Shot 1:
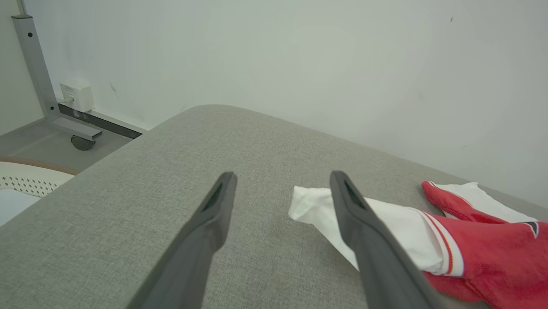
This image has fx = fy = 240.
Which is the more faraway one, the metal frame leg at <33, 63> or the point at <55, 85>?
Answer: point at <55, 85>
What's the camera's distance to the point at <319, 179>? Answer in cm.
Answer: 28.8
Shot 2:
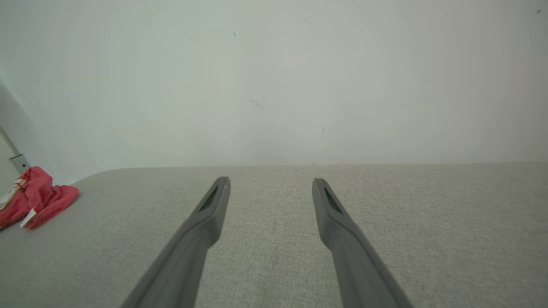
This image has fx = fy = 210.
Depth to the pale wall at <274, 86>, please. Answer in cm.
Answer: 48.1
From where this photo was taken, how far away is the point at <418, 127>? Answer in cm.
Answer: 43.5
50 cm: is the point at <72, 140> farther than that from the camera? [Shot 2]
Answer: yes
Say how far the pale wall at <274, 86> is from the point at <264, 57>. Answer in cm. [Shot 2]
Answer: 6.4
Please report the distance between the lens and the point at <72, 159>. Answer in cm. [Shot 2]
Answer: 85.5
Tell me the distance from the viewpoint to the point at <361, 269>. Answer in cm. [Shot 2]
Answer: 6.3
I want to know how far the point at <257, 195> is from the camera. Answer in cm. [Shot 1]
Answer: 24.9
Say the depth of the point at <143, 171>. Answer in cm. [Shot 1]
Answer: 26.1
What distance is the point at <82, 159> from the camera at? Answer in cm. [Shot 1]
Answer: 70.5
